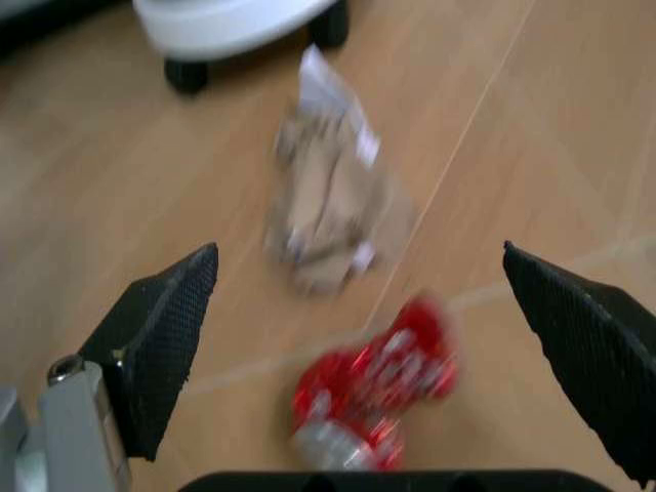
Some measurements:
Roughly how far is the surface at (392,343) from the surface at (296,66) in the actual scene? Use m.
0.42 metres.
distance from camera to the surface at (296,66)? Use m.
0.54 metres.
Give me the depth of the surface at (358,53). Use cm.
52 centimetres.
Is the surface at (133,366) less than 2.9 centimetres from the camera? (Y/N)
N.
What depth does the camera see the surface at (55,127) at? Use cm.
66 centimetres.
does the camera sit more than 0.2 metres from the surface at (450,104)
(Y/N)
Y.
